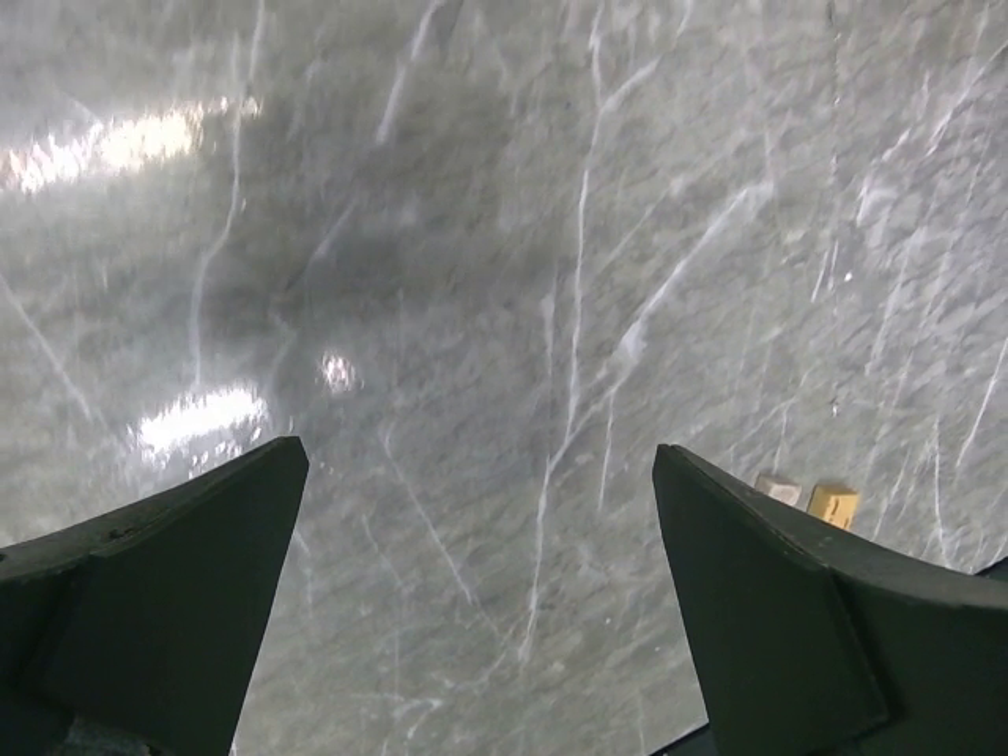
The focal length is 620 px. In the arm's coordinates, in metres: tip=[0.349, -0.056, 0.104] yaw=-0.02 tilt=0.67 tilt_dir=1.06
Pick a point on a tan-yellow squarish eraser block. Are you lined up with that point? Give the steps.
Tan-yellow squarish eraser block: pixel (835, 503)
Going straight down, the gripper lands at: (401, 359)
Error right in the image: about 0.230 m
Error up in the image: about -0.096 m
Image right, in the arm's axes = (cos(yaw), sin(yaw)) = (cos(-0.02), sin(-0.02)) = (1.000, -0.020)
Image up, in the arm's axes = (-sin(yaw), cos(yaw)) = (0.020, 1.000)
Move = error right * image right + error up * image up = 0.230 * (1.000, -0.020) + (-0.096) * (0.020, 1.000) = (0.228, -0.101) m
New position = tip + move = (0.349, -0.056) + (0.228, -0.101) = (0.577, -0.157) m
Length of the move = sqrt(0.228^2 + (-0.101)^2) = 0.249 m
Lined up (within 0.02 m)? 0.249 >= 0.02, so no
